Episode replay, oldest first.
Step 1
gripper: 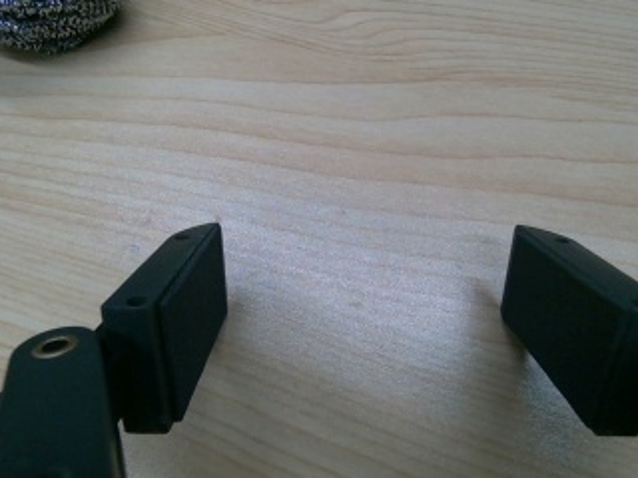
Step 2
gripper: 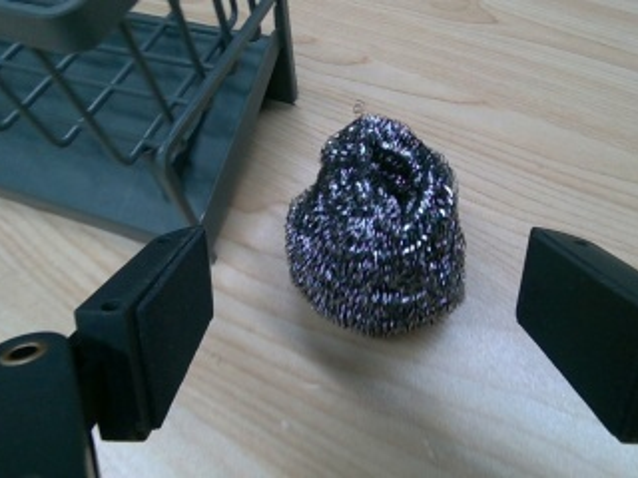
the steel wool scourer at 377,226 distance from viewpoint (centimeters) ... 12.5
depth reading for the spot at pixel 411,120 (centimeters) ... 20.4
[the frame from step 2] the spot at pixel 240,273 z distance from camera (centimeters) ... 17.0
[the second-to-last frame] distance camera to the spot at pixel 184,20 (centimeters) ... 16.0
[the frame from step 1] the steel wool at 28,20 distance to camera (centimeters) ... 13.3
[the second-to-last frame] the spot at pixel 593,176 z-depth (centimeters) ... 12.5
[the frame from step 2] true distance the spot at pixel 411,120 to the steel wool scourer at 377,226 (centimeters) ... 9.8
